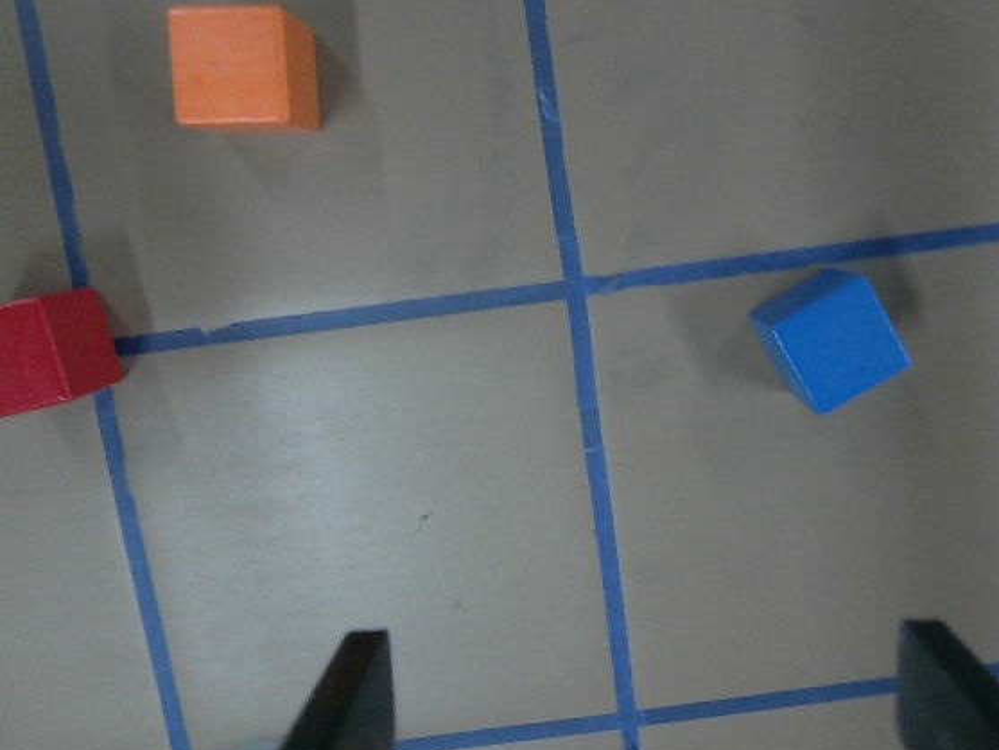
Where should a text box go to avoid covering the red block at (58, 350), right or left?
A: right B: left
A: right
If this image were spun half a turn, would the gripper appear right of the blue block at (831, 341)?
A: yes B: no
A: yes
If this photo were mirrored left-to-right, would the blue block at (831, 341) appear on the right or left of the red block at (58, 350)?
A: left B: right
A: left
